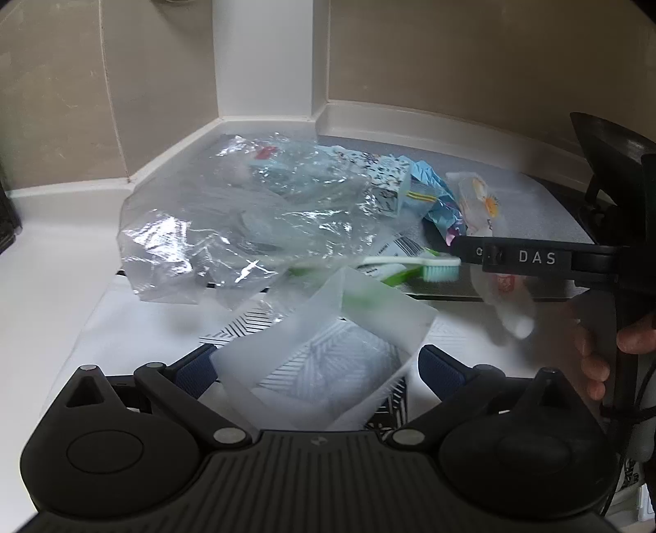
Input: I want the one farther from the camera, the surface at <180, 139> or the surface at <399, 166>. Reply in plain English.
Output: The surface at <180, 139> is further away.
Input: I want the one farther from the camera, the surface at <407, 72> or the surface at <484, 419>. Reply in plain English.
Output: The surface at <407, 72> is further away.
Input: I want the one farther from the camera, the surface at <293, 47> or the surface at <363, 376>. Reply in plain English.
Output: The surface at <293, 47> is further away.
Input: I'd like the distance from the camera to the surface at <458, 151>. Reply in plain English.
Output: Around 523 mm.
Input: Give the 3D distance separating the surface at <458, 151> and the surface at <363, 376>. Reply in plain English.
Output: The distance is about 529 mm.
